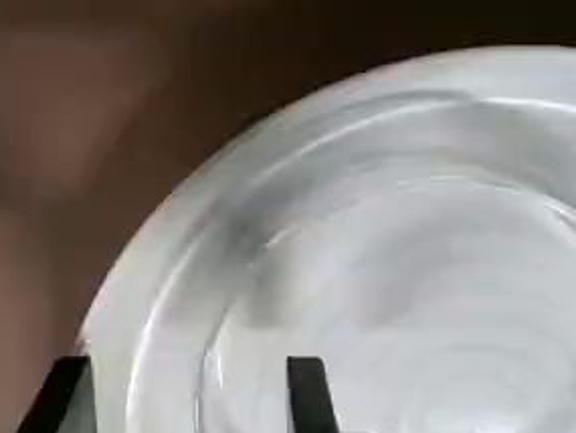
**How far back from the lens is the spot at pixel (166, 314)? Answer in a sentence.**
It's about 172 millimeters away.

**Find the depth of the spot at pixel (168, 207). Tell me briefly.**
Roughly 160 millimeters from the viewpoint.

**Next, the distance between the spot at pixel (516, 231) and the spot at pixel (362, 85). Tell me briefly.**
About 49 millimeters, straight-line.

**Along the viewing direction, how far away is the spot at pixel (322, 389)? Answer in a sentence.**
It's roughly 137 millimeters from the lens.

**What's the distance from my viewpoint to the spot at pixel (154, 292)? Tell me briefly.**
Around 169 millimeters.

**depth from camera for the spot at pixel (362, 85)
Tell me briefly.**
154 millimeters or so.

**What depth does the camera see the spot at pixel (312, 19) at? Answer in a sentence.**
I'd say 159 millimeters.

